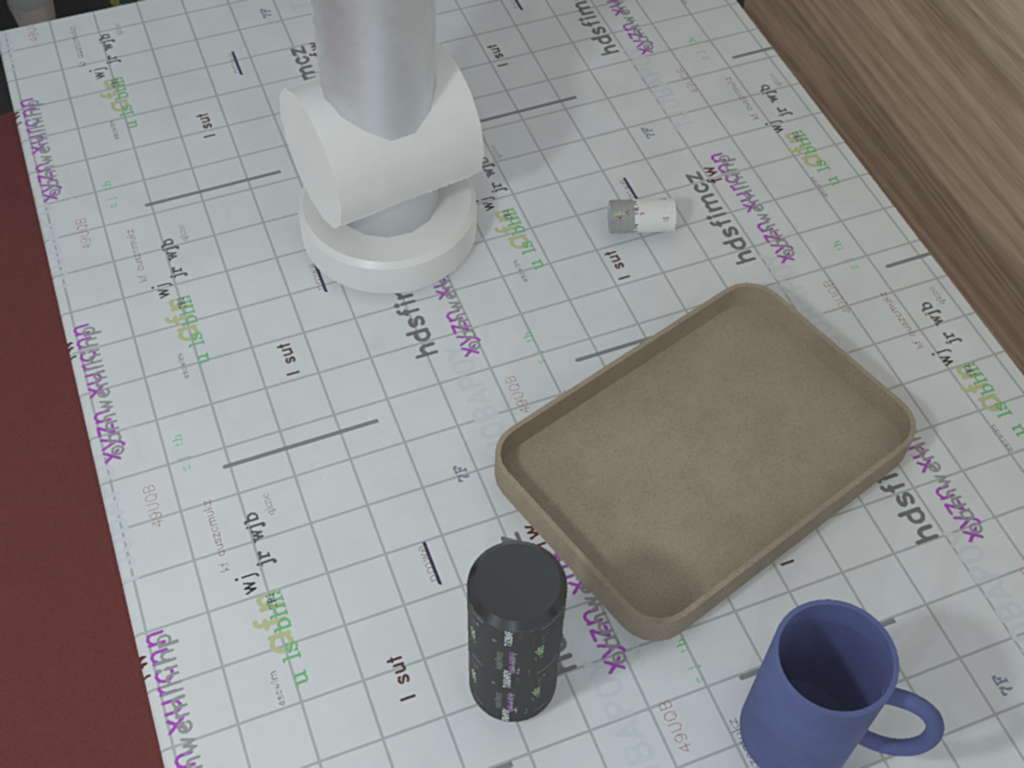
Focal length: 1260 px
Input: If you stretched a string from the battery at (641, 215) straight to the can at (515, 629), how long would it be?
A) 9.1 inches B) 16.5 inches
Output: B
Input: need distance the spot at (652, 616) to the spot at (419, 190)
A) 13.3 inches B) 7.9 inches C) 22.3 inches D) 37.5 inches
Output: A
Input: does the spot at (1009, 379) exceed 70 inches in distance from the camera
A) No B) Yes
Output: A
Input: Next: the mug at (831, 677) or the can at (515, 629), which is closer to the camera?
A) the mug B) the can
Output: B
